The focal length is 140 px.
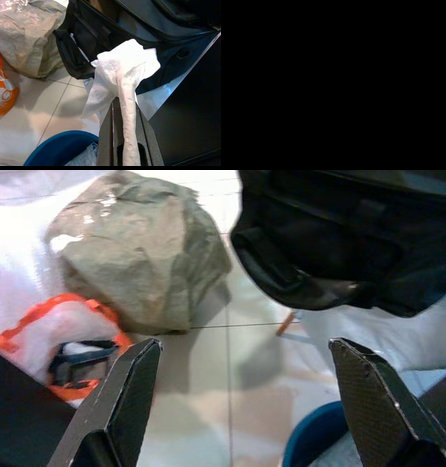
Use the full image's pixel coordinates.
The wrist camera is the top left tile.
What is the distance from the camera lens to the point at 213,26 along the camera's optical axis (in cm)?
34.0

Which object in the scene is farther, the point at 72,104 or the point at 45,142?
the point at 72,104

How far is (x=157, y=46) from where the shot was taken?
12.48 inches

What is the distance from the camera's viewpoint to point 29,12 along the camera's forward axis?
2.858 feet

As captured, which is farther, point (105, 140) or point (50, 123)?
point (50, 123)

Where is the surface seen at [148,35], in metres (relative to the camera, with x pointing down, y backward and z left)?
(-0.101, -0.309, -0.084)

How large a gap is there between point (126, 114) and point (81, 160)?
1.827 ft

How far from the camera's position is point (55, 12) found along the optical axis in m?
0.93

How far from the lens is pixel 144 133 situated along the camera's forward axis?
7.1cm

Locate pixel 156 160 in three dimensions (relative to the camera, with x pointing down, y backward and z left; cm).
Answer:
(3.6, -6.5, -2.1)

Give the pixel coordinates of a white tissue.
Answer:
[122, 74]

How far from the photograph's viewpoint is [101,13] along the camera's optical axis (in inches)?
14.63

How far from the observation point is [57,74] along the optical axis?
1.02 m

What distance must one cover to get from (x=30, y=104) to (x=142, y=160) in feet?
3.01

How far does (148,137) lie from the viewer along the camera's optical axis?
0.07m

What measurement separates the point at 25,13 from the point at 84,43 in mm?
615

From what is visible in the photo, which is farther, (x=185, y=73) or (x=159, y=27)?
(x=185, y=73)

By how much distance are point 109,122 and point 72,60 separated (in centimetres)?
49.6
